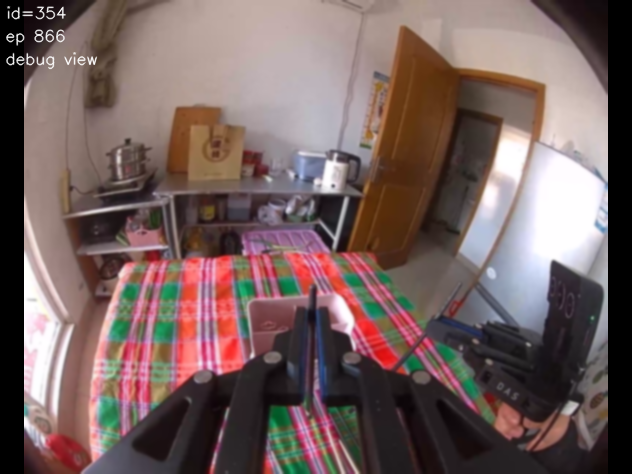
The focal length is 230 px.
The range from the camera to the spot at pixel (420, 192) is 1.64m.
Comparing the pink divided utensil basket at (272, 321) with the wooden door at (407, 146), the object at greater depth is the wooden door.
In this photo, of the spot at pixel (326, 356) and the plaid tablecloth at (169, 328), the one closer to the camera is the spot at pixel (326, 356).
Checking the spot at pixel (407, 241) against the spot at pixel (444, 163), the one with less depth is the spot at pixel (407, 241).
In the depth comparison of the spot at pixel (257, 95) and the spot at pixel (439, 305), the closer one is the spot at pixel (257, 95).
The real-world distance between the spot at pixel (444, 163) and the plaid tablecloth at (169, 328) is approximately 3.61m.
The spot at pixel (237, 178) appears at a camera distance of 1.20m.
